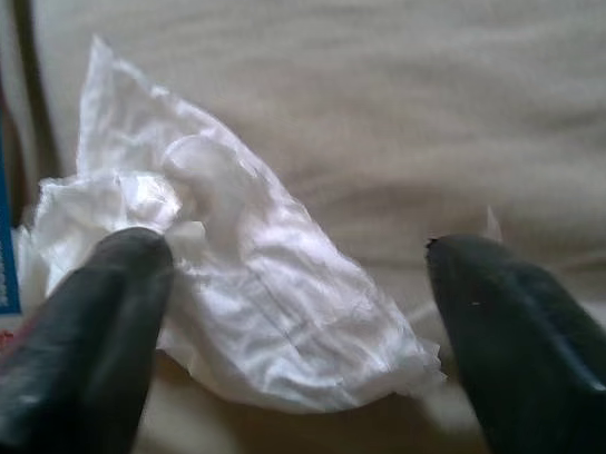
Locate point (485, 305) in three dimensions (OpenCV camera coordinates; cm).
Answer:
(3.1, 1.3, 7.5)

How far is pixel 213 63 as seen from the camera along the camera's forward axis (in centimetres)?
13.8

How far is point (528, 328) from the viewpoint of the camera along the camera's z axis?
6.3 centimetres

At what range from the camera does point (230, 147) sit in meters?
0.124

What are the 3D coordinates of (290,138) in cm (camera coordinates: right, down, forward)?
(-0.4, -2.5, 12.9)

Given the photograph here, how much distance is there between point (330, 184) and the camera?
4.88 inches

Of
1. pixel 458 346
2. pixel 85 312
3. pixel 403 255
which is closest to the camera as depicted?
pixel 85 312

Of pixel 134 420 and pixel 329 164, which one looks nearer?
pixel 134 420

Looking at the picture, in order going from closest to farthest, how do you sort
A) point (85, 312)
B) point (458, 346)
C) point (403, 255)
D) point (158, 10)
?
point (85, 312), point (458, 346), point (403, 255), point (158, 10)

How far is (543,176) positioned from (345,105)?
58 mm

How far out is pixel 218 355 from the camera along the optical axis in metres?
0.104

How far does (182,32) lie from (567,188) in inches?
4.86

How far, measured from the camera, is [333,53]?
13.6 cm

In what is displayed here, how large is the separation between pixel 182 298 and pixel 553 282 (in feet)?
0.255

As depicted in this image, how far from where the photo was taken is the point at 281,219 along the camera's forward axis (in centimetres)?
11.6

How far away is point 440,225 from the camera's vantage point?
12.0 cm

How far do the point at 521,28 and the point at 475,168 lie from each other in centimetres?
4.6

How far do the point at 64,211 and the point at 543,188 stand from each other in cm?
12.9

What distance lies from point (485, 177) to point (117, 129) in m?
0.103

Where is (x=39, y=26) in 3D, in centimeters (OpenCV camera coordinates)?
(-9.0, -6.8, 15.1)

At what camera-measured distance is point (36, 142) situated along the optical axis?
0.459ft

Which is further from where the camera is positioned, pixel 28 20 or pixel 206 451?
pixel 28 20

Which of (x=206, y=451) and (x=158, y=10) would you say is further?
(x=158, y=10)
